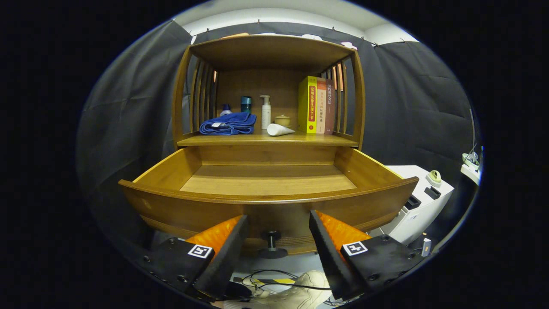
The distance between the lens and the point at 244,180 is 38.0 cm.
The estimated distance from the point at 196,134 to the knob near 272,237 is 45.4 cm.
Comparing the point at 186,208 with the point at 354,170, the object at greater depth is the point at 354,170.
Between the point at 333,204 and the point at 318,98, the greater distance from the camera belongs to the point at 318,98.
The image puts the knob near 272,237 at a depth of 14.5 cm.
